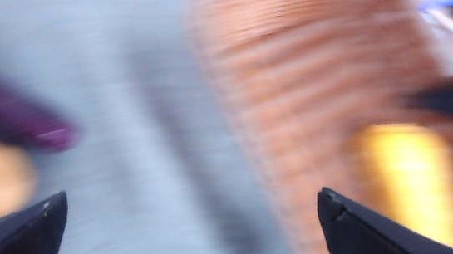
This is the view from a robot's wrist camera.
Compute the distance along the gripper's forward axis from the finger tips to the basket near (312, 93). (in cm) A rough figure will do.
About 26 cm

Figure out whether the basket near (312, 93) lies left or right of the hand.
Right

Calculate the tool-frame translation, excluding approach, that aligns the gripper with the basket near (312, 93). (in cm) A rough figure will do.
Right: 12 cm, then down: 3 cm

